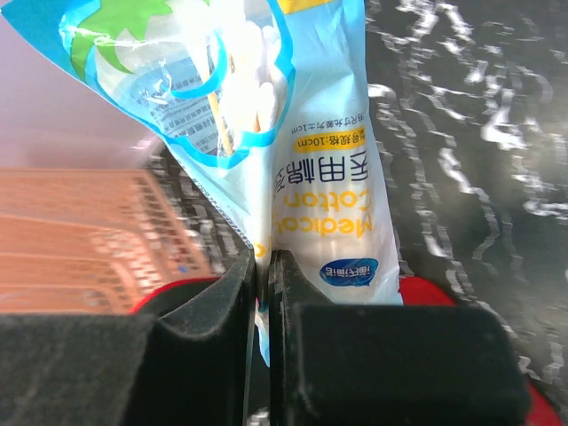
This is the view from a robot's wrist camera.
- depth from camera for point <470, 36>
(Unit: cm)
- The depth is 34.0 cm.
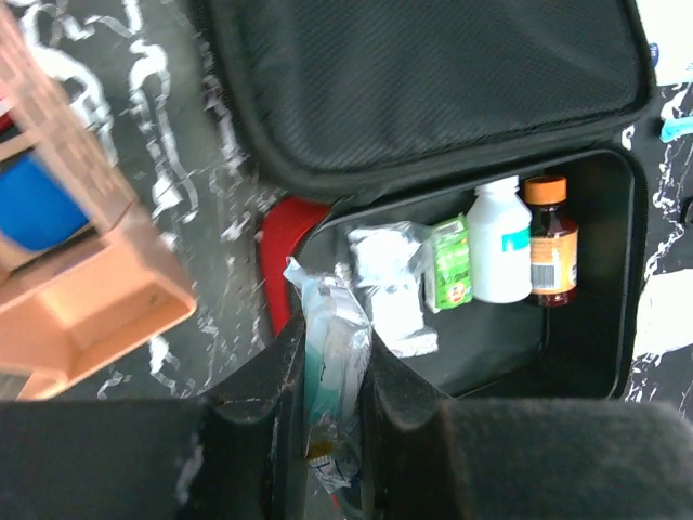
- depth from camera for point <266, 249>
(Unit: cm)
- The depth is 27.2 cm.
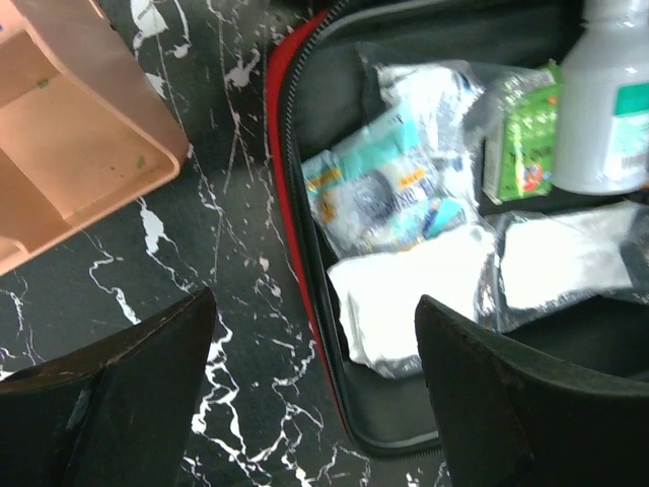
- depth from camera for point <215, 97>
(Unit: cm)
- The depth is 20.4 cm.
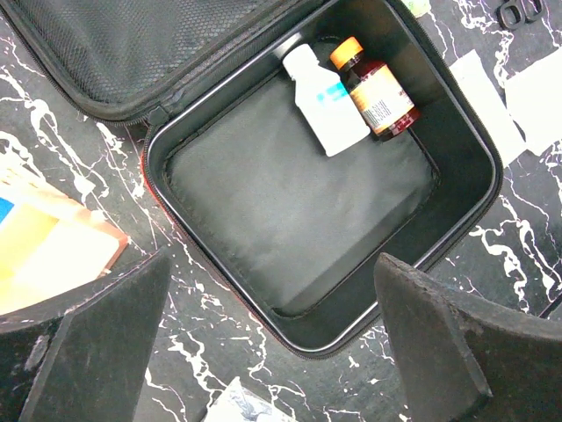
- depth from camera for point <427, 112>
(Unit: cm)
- The depth is 33.2 cm.
